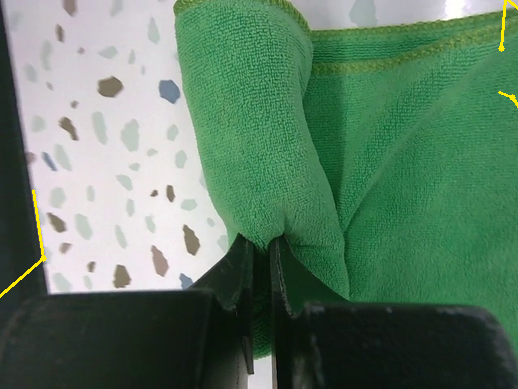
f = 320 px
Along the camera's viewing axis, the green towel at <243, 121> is 4.5 in out.
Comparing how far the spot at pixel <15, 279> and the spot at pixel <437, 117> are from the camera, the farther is the spot at pixel <15, 279>.
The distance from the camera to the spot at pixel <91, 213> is 8.8 in.
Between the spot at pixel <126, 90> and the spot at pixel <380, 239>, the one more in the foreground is the spot at pixel <380, 239>.
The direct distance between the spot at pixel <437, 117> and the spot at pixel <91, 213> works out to 8.7 in.
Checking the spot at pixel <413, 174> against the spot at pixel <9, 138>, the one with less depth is the spot at pixel <413, 174>.
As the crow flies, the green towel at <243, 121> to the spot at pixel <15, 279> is 10.6 in.
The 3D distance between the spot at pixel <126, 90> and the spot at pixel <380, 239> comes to 6.7 in.
